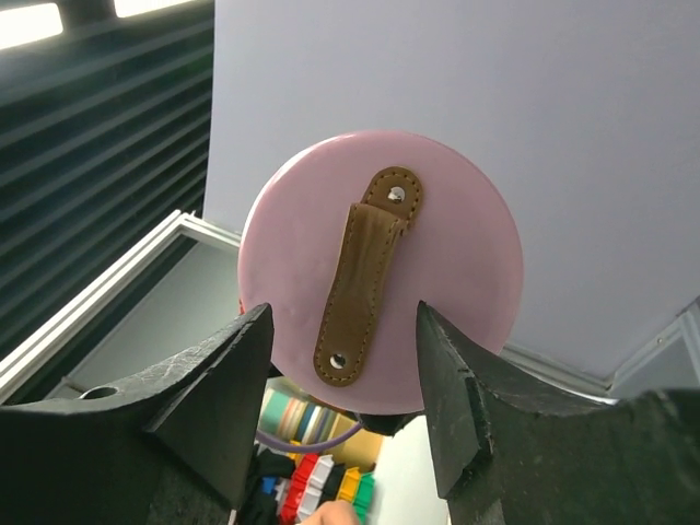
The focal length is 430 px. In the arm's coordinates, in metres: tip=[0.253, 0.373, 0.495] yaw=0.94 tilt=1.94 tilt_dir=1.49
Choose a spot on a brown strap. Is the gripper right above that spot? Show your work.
Brown strap: pixel (387, 210)
Going straight down, the gripper lands at: (342, 313)
Offset right in the picture ≈ 0.037 m
Offset up in the picture ≈ -0.011 m (measured parallel to the ground, though from here the point appears above the landing spot)
Picture right, in the arm's axes = (cos(yaw), sin(yaw)) = (cos(0.94), sin(0.94)) = (0.590, 0.808)
Picture up, in the arm's axes = (-sin(yaw), cos(yaw)) = (-0.808, 0.590)
Move = offset right * picture right + offset up * picture up = 0.037 * (0.590, 0.808) + (-0.011) * (-0.808, 0.590) = (0.031, 0.023) m
New position = tip + move = (0.253, 0.373) + (0.031, 0.023) = (0.284, 0.396) m
Length of the move = sqrt(0.031^2 + 0.023^2) = 0.039 m
Lined up (within 0.02 m)? 0.039 >= 0.02, so no
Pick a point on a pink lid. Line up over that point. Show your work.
Pink lid: pixel (457, 261)
Going straight down, the gripper lands at: (342, 313)
Offset right in the picture ≈ 0.031 m
Offset up in the picture ≈ -0.006 m (measured parallel to the ground, though from here the point appears above the landing spot)
Picture right, in the arm's axes = (cos(yaw), sin(yaw)) = (cos(0.94), sin(0.94)) = (0.590, 0.808)
Picture up, in the arm's axes = (-sin(yaw), cos(yaw)) = (-0.808, 0.590)
Move = offset right * picture right + offset up * picture up = 0.031 * (0.590, 0.808) + (-0.006) * (-0.808, 0.590) = (0.023, 0.022) m
New position = tip + move = (0.253, 0.373) + (0.023, 0.022) = (0.276, 0.395) m
Length of the move = sqrt(0.023^2 + 0.022^2) = 0.032 m
Lined up already (within 0.02 m)? 0.032 >= 0.02, so no
